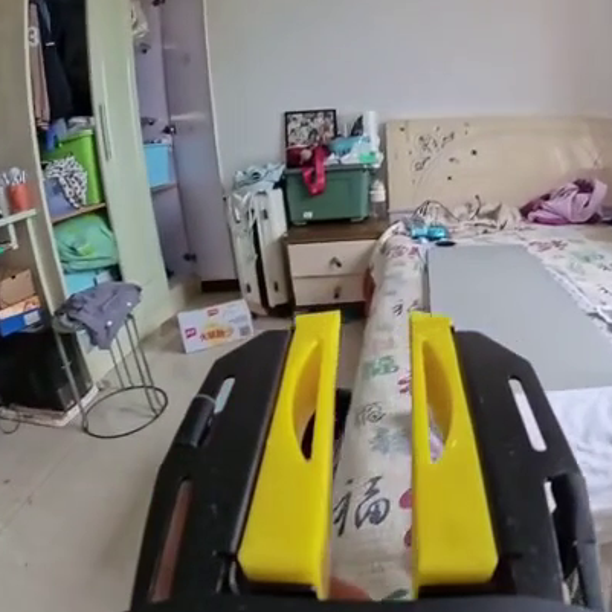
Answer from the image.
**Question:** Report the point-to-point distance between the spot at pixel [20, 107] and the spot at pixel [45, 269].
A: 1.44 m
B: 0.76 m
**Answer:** B

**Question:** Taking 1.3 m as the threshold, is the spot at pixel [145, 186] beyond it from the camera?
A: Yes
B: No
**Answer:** A

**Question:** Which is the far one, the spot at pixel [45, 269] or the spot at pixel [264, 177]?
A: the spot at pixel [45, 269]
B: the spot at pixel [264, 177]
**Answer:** B

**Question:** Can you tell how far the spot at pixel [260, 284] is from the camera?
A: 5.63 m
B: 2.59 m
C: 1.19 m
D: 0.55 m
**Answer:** B

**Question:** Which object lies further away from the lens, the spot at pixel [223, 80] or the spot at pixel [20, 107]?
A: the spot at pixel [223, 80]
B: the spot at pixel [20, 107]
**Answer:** A

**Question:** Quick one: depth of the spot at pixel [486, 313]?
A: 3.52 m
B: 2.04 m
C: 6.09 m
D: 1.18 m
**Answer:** D

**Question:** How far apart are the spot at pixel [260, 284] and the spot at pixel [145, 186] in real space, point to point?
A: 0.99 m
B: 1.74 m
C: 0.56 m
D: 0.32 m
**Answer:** A

